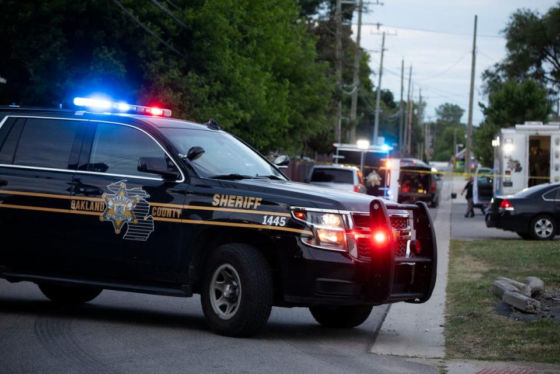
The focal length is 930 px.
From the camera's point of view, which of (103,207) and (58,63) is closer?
(103,207)

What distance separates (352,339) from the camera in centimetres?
870

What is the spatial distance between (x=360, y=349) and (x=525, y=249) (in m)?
11.3

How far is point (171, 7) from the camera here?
28281 millimetres

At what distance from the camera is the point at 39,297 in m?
10.9

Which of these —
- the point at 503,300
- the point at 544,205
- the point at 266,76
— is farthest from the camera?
the point at 266,76

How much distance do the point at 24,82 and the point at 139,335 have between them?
1861cm

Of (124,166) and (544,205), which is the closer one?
(124,166)

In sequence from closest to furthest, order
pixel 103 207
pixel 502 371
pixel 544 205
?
pixel 502 371
pixel 103 207
pixel 544 205

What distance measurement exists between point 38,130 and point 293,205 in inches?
116

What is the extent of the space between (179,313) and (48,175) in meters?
2.14

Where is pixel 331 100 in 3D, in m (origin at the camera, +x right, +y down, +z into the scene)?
(2.93, -4.94, 53.16)

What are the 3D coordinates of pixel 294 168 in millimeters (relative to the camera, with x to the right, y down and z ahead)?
(724, -894, 45031)

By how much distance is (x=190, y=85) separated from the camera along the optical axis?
26.6 meters

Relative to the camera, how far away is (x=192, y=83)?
87.7ft

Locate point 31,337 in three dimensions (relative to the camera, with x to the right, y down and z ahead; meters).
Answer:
(-2.15, 1.30, 8.00)

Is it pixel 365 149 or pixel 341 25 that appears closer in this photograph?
pixel 365 149

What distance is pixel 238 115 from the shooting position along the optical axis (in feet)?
95.7

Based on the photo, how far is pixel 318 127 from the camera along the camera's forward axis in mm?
44875

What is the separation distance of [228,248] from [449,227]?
21.4 m

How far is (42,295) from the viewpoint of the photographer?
10992 mm

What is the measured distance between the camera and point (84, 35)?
80.7 ft

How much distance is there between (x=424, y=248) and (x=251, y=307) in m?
1.80
